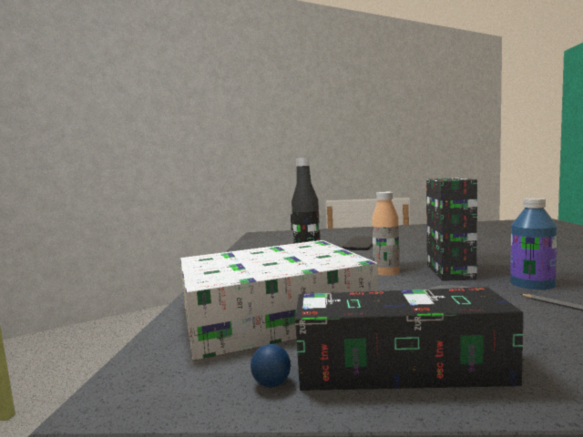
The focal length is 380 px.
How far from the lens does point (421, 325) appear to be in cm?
34.7

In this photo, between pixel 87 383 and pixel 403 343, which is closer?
pixel 403 343

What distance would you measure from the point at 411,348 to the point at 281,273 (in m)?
0.182

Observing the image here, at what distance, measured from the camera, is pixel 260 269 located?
0.501 m

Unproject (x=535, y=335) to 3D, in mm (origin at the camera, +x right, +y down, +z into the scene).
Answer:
(286, 137, 446)

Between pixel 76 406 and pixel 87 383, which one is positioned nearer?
pixel 76 406

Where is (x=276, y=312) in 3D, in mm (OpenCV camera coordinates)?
(-18, 114, 460)

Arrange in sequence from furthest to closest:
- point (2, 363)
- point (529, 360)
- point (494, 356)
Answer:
1. point (2, 363)
2. point (529, 360)
3. point (494, 356)

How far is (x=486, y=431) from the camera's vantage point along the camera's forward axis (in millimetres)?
296

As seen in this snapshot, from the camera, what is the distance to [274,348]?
1.214 feet

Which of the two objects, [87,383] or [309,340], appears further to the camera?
[87,383]

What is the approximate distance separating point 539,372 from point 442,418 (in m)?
0.131

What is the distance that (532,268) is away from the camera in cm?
59.2

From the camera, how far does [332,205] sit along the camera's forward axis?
1.975 m

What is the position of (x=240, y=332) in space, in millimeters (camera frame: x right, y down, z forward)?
(-61, 135, 449)

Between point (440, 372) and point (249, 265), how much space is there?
27.2 cm

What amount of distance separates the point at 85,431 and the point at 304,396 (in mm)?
192

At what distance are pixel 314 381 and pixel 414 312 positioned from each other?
0.114 meters

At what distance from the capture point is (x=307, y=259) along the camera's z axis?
1.771ft

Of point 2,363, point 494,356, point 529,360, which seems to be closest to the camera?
point 494,356

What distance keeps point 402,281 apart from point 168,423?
46.4 centimetres

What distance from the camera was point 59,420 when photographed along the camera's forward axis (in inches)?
13.44

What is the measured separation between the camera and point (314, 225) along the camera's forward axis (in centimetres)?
82.8
